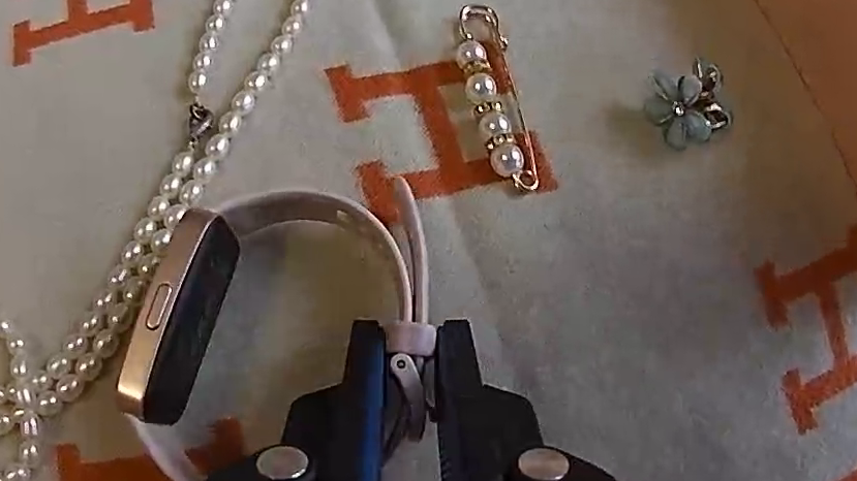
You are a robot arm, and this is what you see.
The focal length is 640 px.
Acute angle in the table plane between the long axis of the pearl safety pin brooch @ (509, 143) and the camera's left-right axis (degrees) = 82
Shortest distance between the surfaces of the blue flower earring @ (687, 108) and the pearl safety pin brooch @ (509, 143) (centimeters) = 3.3
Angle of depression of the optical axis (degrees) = 71
